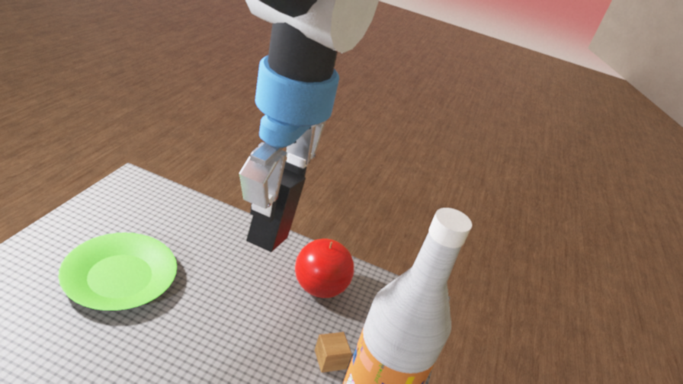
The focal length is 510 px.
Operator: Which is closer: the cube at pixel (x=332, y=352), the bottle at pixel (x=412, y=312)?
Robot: the bottle
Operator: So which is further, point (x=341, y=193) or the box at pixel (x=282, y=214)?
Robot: point (x=341, y=193)
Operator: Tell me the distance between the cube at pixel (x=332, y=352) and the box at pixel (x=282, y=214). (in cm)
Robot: approx. 18.9 centimetres
